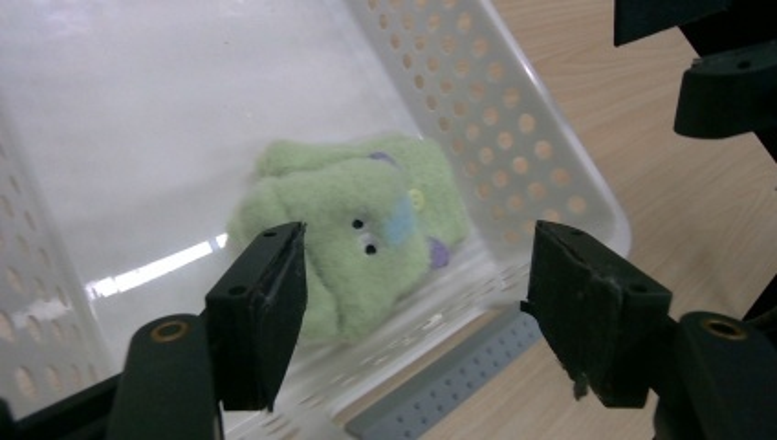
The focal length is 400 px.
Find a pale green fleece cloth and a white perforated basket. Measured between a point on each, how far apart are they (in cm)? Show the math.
Pale green fleece cloth: pixel (371, 195), depth ≈ 15.2 cm
White perforated basket: pixel (153, 87), depth ≈ 19.3 cm
Difference across the image ≈ 12.2 cm
Depth difference = 19.3 - 15.2 = 4.1 cm
Straight-line distance = √(difference across the image² + depth difference²) = √(12.2² + 4.1²) = 12.9 cm
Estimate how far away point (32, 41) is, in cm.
17.9
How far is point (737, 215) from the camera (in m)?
0.347
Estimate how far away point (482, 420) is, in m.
0.203
